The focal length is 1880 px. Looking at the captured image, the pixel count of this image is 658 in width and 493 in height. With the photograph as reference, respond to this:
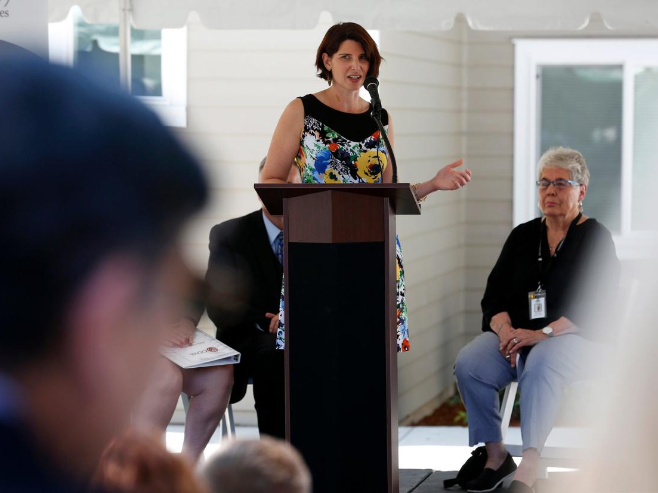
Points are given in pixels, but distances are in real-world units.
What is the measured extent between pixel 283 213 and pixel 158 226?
4.42 m

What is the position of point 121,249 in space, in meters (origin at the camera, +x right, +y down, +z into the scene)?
(-0.12, 0.00, 1.05)

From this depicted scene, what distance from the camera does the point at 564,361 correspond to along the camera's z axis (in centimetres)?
818

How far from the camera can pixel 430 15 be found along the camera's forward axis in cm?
817

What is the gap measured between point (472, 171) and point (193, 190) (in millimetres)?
13532

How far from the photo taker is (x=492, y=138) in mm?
14487

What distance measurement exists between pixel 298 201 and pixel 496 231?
30.8ft

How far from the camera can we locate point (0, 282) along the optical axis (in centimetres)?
105

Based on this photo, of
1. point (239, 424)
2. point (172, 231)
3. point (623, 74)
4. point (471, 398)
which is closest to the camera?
point (172, 231)

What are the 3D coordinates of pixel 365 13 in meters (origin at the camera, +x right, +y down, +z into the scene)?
(0.16, -1.03, 8.27)

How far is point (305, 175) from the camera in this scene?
6.72 meters

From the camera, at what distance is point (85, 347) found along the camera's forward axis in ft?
3.53

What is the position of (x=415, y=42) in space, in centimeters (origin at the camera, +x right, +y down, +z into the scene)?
(60, -141, 1298)

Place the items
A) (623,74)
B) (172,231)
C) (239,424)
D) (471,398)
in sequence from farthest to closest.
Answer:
(623,74) > (239,424) > (471,398) > (172,231)

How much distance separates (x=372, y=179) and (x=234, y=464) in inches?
198

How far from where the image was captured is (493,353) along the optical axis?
858cm

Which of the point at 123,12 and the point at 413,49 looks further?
the point at 413,49

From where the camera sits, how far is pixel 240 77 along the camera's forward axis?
11311 millimetres

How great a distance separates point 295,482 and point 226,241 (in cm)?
685

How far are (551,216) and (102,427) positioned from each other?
7969 mm

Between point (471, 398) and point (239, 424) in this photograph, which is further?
point (239, 424)

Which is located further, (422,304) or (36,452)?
(422,304)

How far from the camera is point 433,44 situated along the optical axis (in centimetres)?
1363
